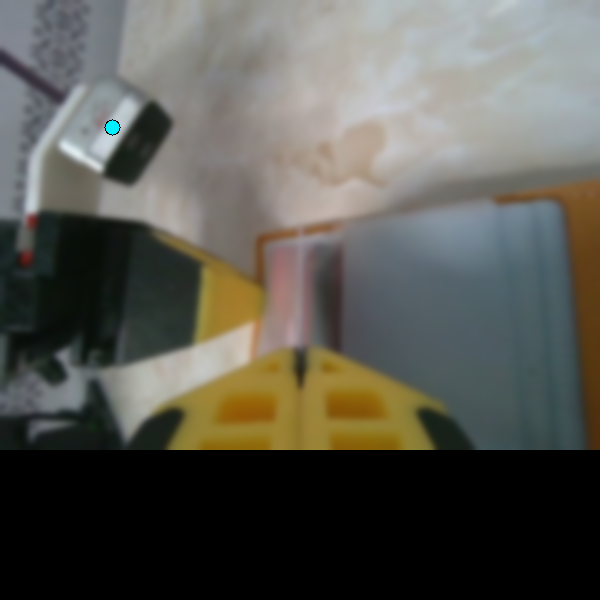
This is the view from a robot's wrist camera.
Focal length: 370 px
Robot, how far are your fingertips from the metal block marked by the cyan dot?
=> approx. 12.9 cm
